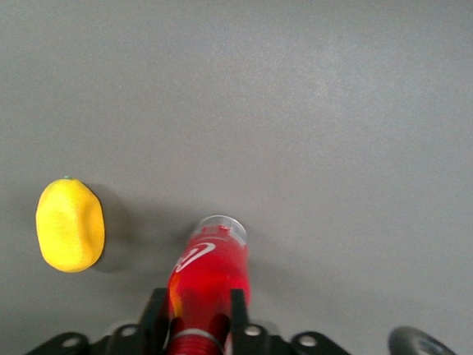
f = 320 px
**Question:** Using a heat-style depth colormap where near is light and far is dark, would the bottle at (211, 267) or the lemon be the lighter patch? Answer the lemon or the bottle at (211, 267).
**Answer:** the bottle

**Question:** Moving rightward in the image from the bottle at (211, 267), is the gripper heading away from or toward the lemon?
**Answer:** away from

**Question:** If a robot sorting these two by position mixed up its rule and ordered them left-to-right instead of right-to-left, which comes first, the lemon or the bottle at (211, 267)?
**Answer:** the lemon

**Question:** If both were the same real size, which would look smaller in the photo: the bottle at (211, 267) or the lemon?
**Answer:** the lemon

